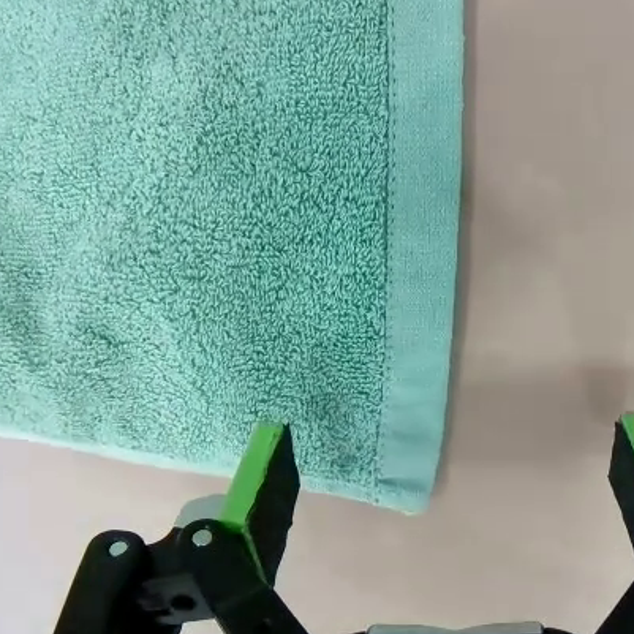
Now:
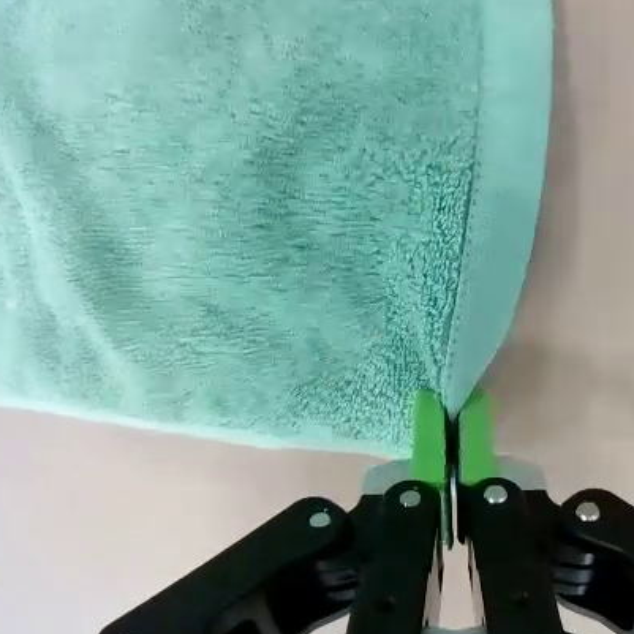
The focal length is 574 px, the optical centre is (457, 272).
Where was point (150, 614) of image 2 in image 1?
on the gripper
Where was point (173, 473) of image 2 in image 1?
[125, 509]
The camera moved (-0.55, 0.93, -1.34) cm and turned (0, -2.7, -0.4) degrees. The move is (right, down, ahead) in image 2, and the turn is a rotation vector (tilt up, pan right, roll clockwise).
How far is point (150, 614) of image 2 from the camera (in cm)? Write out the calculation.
Match in image 1: it moves with the camera, so can't triangulate
Depth ~ 7.4 cm
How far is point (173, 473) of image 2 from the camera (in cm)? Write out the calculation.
Match in image 1: (125, 509)
Lens distortion: too large to triangulate
Depth ~ 19.7 cm
